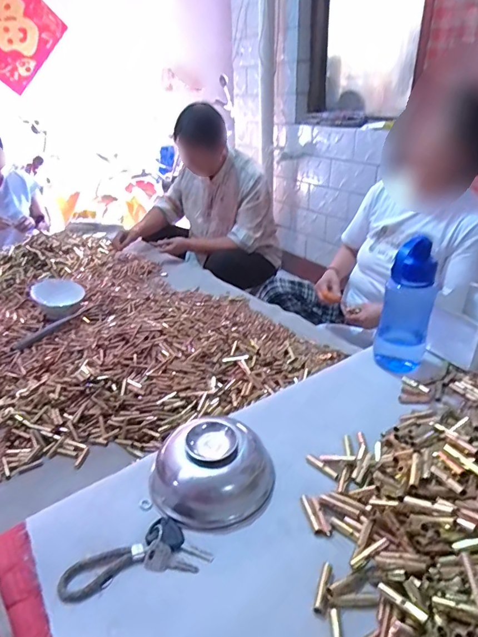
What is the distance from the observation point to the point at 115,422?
859 mm

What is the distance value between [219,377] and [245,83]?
210.4 centimetres

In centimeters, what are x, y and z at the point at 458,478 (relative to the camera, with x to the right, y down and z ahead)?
(21.3, 15.5, 41.5)

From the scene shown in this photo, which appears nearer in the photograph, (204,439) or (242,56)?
(204,439)

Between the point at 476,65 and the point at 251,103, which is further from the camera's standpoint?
the point at 251,103

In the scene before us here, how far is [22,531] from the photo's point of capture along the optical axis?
43.9cm

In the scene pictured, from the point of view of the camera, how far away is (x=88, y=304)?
1321 mm

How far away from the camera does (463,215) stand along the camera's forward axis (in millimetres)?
1128

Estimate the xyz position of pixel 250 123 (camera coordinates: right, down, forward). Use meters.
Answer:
(0.069, -1.123, 2.464)

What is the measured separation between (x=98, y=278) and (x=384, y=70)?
1.713 meters

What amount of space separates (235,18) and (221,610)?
2815mm

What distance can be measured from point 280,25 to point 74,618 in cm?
242.5

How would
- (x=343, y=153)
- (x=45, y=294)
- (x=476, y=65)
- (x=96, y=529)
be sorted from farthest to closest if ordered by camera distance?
(x=343, y=153) → (x=476, y=65) → (x=45, y=294) → (x=96, y=529)

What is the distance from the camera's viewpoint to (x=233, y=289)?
151.6cm

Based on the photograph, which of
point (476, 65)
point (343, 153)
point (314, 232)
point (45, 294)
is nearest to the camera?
point (45, 294)

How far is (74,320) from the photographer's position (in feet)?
4.061

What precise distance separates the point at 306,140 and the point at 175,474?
6.795 feet

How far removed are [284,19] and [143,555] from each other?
2.395m

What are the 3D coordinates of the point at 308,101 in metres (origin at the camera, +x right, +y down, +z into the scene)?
(0.357, -1.108, 2.194)

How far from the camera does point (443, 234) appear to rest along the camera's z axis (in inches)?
45.43

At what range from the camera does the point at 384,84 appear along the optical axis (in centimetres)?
211.7

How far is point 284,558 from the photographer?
41.9 cm

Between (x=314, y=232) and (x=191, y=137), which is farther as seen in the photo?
(x=314, y=232)
